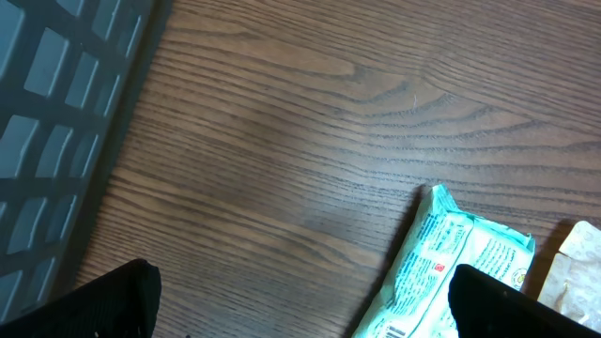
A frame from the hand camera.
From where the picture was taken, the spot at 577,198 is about 21 centimetres away.
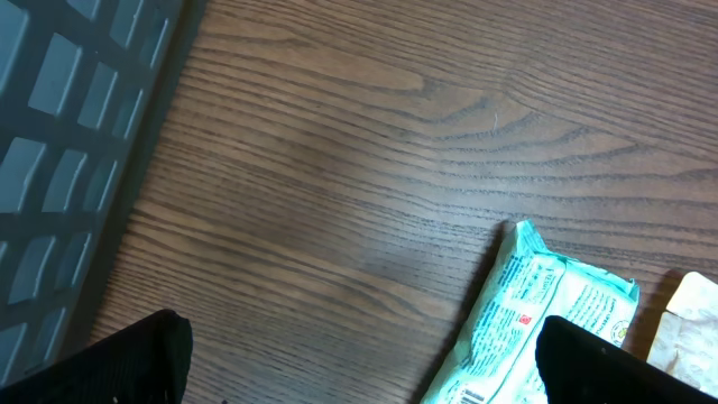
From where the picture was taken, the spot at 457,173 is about 22 centimetres away.
